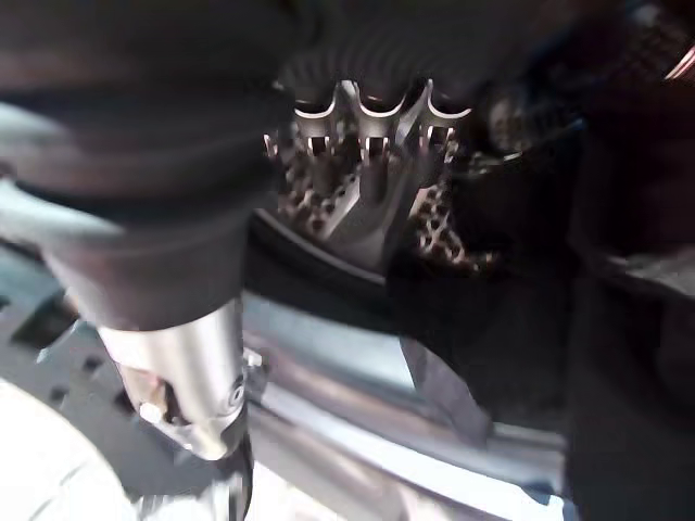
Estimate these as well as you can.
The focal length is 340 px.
<question>For my depth test, please say which of the spot at pixel column 172, row 41 and the spot at pixel column 84, row 302 is the farther object.</question>
<answer>The spot at pixel column 84, row 302, I'd say.</answer>
<question>Determine whether the spot at pixel column 115, row 326 or the spot at pixel column 384, row 139 is closer to the camera.</question>
<answer>I'd say the spot at pixel column 115, row 326.</answer>
<question>Checking: how far is the spot at pixel column 98, row 316 from my camera right now? Report lengths in mm.</question>
<answer>Estimated at 68 mm.</answer>
<question>Need depth of the spot at pixel column 445, row 28 from the camera. Report lengths in mm.</question>
<answer>I'd estimate 61 mm.</answer>
